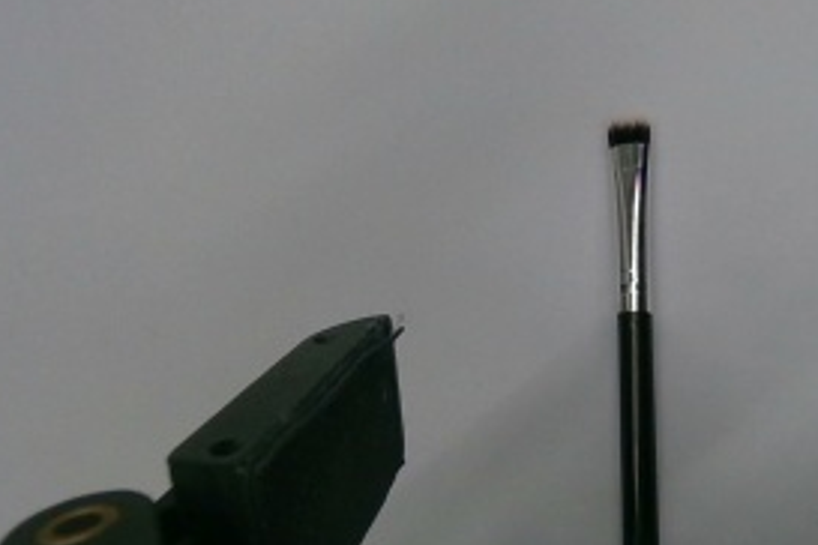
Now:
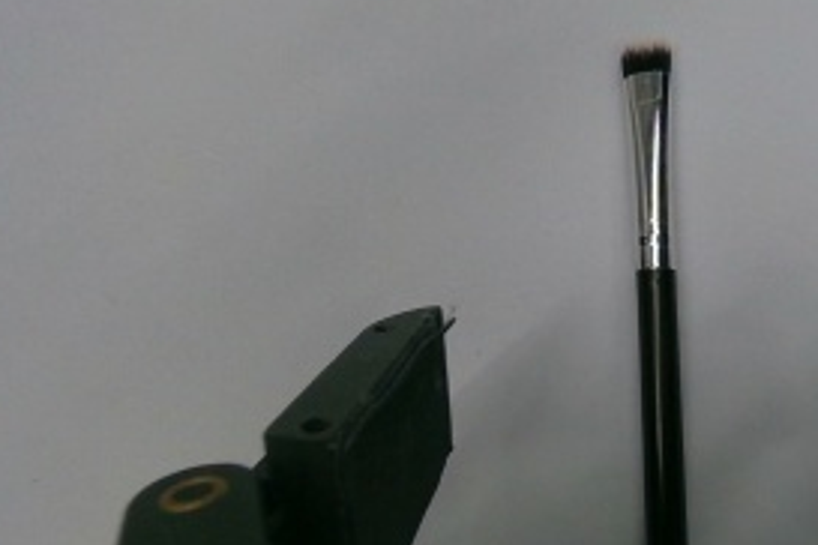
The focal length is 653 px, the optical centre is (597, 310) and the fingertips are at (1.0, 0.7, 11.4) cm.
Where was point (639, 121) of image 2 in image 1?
[622, 185]
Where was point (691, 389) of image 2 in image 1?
[666, 419]
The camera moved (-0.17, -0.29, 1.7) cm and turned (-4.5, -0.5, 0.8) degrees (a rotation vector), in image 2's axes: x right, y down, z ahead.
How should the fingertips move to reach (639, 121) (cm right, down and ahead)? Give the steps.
Match in image 1: (622, 185)
Lens distortion: small
Without the rotation = (622, 185) rotated by (4.5, 0.5, -0.8) degrees = (626, 130)
Disparity in x = 626 − 639 = -13 px
Pixels from centre = 626 − 597 = 29 px
Depth = (focal length × move right − pixels from centre × move ahead) / disparity = (653 × (-0.17) − 29 × 1.7) / (-13) = (-111.01 − 49.3) / (-13) = -160.31 / (-13) = 12.3 cm
Right of the camera = (x − centre x) × depth / focal length = (639 − 597) × 12.3 / 653 = 0.8 cm
Down from the camera = (y − centre y) × depth / focal length = (121 − 310) × 12.3 / 653 = -3.6 cm
From the fingertips = (right, down, depth) − fingertips = (0.8, -3.6, 12.3) − (1.0, 0.7, 11.4) = (-0.2, -4.3, 0.9) cm
Between the fingers? no
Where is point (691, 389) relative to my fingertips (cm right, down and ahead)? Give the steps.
Match in image 1: (666, 419)
Lens distortion: small
Without the rotation = (666, 419) rotated by (4.5, 0.5, -0.8) degrees = (672, 366)
Disparity in y = 366 − 389 = -23 px
Pixels from centre = 366 − 310 = 56 px
Depth = (focal length × move down − pixels from centre × move ahead) / disparity = (653 × (-0.29) − 56 × 1.7) / (-23) = (-189.37 − 95.2) / (-23) = -284.57 / (-23) = 12.4 cm
Right of the camera = (x − centre x) × depth / focal length = (691 − 597) × 12.4 / 653 = 1.8 cm
Down from the camera = (y − centre y) × depth / focal length = (389 − 310) × 12.4 / 653 = 1.5 cm
From the fingertips = (right, down, depth) − fingertips = (1.8, 1.5, 12.4) − (1.0, 0.7, 11.4) = (0.8, 0.8, 1.0) cm
Between the fingers? maybe
